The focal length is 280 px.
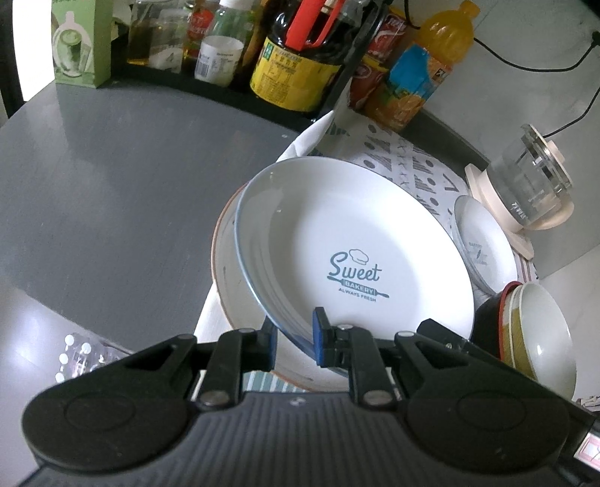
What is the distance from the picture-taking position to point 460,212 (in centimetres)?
38.4

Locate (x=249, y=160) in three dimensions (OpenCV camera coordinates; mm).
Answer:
(-51, -98, 295)

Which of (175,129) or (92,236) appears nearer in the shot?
(92,236)

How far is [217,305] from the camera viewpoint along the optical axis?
20.4 centimetres

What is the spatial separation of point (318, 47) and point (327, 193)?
0.599 ft

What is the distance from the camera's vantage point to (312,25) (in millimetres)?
229

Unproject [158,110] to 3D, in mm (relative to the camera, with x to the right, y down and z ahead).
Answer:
(-170, -171, 282)

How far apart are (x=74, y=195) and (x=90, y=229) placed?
0.155ft

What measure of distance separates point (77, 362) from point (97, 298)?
5.4 cm

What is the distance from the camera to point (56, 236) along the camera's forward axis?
0.582 ft

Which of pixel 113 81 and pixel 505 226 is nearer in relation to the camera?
pixel 113 81

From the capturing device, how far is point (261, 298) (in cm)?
14.7

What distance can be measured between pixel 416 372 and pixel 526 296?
27.3cm

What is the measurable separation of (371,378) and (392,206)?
0.707ft

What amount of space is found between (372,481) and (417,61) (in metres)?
0.478

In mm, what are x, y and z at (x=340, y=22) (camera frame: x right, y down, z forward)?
(51, -259, 237)

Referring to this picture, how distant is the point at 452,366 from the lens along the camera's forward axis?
75 millimetres

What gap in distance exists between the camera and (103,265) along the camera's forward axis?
0.616ft

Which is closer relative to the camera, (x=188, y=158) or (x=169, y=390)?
(x=169, y=390)

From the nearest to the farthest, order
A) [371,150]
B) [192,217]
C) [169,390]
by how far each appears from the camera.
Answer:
[169,390], [192,217], [371,150]

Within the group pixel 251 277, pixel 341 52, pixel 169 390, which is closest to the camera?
pixel 169 390

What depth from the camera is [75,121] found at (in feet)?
0.757

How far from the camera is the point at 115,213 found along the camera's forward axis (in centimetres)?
21.0
